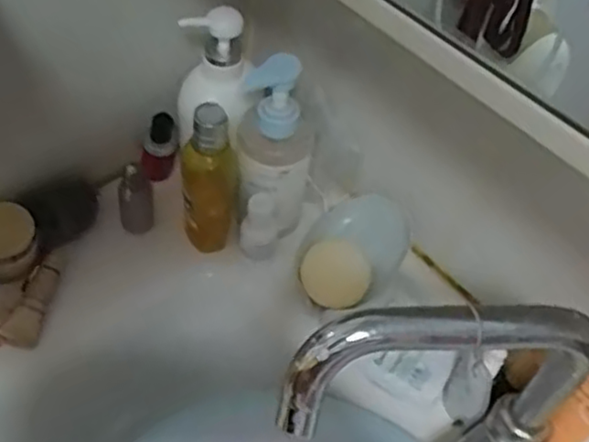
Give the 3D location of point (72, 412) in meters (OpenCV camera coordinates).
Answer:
(-0.196, 0.169, 0.595)

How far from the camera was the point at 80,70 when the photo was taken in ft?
1.818

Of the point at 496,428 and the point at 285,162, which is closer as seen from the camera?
the point at 496,428

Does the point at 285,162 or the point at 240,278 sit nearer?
the point at 285,162

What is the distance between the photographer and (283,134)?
56.3cm

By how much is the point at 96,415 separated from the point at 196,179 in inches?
9.06

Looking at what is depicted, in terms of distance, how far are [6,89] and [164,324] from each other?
0.248 metres

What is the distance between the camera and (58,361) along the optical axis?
57.5 cm

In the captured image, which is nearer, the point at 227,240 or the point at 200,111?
the point at 200,111

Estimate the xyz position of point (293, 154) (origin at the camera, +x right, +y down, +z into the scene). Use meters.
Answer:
(-0.002, -0.056, 0.572)

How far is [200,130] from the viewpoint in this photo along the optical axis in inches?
21.12

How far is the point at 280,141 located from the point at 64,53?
0.191 metres

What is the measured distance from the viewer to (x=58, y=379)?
22.88 inches

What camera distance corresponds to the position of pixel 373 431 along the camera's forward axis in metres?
0.570

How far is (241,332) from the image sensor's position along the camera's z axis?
2.120 ft

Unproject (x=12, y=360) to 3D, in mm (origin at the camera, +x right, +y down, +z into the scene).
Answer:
(-238, 117, 558)

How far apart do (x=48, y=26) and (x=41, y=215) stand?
17.3 centimetres

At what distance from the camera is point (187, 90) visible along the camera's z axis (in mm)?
598

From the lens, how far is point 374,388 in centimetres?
57.5

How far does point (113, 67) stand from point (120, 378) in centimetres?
27.6

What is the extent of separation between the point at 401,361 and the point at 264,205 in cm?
17.2

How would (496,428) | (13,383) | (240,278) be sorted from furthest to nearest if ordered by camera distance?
(240,278), (13,383), (496,428)

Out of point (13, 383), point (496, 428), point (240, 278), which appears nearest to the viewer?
point (496, 428)
